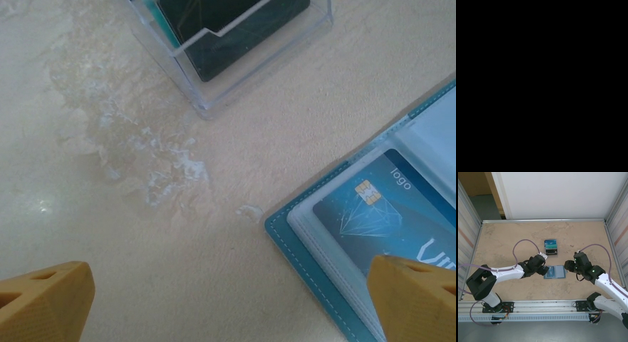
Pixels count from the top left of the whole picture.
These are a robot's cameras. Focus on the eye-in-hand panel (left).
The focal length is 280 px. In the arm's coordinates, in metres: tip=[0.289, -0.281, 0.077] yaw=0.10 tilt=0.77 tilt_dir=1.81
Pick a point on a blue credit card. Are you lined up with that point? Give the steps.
Blue credit card: pixel (370, 214)
Spot straight below the gripper: (242, 265)
Error right in the image ≈ 0.065 m
Error up in the image ≈ 0.025 m
Image right, in the arm's axes = (cos(yaw), sin(yaw)) = (cos(0.10), sin(0.10)) = (0.995, 0.100)
Image up, in the arm's axes = (-sin(yaw), cos(yaw)) = (-0.100, 0.995)
Move = error right * image right + error up * image up = 0.065 * (0.995, 0.100) + 0.025 * (-0.100, 0.995) = (0.062, 0.031) m
Target = tip + move = (0.289, -0.281) + (0.062, 0.031) = (0.351, -0.250) m
Length of the move = sqrt(0.062^2 + 0.031^2) = 0.069 m
Lined up (within 0.02 m)? 0.069 >= 0.02, so no
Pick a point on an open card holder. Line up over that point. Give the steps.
Open card holder: pixel (281, 231)
Spot straight below the gripper: (242, 265)
Error right in the image ≈ 0.022 m
Error up in the image ≈ 0.018 m
Image right, in the arm's axes = (cos(yaw), sin(yaw)) = (cos(0.10), sin(0.10)) = (0.995, 0.100)
Image up, in the arm's axes = (-sin(yaw), cos(yaw)) = (-0.100, 0.995)
Move = error right * image right + error up * image up = 0.022 * (0.995, 0.100) + 0.018 * (-0.100, 0.995) = (0.020, 0.020) m
Target = tip + move = (0.289, -0.281) + (0.020, 0.020) = (0.309, -0.261) m
Length of the move = sqrt(0.020^2 + 0.020^2) = 0.028 m
Lined up to begin with (within 0.02 m)? 0.028 >= 0.02, so no
